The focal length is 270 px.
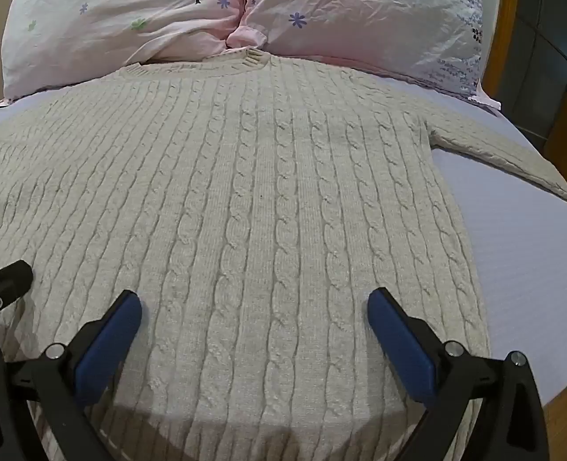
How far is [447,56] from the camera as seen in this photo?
0.316m

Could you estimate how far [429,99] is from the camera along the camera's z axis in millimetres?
327

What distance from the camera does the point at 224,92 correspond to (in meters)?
0.244

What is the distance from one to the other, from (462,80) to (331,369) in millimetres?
500

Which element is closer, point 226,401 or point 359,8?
point 226,401

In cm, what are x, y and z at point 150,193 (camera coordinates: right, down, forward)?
(-8.2, -2.3, 15.3)

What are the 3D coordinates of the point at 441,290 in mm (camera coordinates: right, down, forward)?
(85, 32, 125)

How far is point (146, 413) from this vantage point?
0.079 meters

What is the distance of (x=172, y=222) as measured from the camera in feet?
0.458

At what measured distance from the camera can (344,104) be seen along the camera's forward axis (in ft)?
0.810

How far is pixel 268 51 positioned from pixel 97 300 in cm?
39.7

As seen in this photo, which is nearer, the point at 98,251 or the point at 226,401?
the point at 226,401

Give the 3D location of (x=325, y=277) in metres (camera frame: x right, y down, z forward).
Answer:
(0.020, 0.023, 0.128)

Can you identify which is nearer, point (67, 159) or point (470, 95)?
point (67, 159)

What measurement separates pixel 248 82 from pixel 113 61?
9.97 inches

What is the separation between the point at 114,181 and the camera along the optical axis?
15.7cm

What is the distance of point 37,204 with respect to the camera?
136 mm

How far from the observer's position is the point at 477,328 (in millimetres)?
110

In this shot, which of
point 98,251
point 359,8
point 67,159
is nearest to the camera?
point 98,251

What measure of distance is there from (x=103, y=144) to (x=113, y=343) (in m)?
0.182

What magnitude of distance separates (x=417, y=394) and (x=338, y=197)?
0.396 ft

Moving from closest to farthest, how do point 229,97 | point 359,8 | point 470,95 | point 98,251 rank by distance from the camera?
point 98,251
point 229,97
point 359,8
point 470,95

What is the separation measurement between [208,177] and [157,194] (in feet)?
0.113
